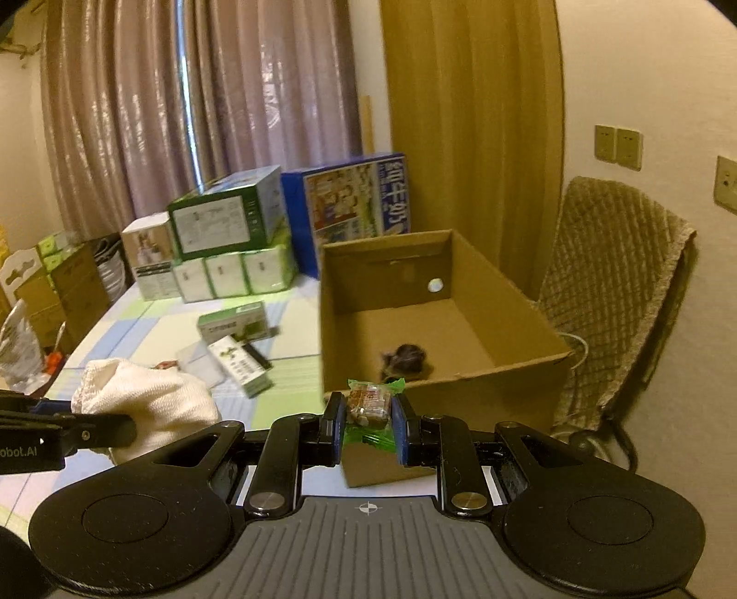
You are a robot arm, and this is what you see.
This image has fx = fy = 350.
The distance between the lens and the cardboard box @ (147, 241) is 0.65 m.
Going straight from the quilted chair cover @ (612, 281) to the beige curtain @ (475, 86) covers 0.58 m.
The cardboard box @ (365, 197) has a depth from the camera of 0.72 m.
